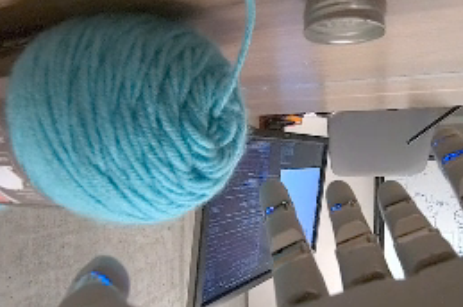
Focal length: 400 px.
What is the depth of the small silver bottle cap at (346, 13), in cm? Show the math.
Real span ≈ 3.5 cm
Edges: (304, 13), (385, 13)
Span in pixels = 385 - 304 = 81 px
Distance from the camera = focal length × real span / span in pixels = 400 × 3.5 / 81 = 17.3 cm
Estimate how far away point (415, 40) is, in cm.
25.6
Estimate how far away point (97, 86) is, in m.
0.167
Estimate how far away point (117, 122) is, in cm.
16.7
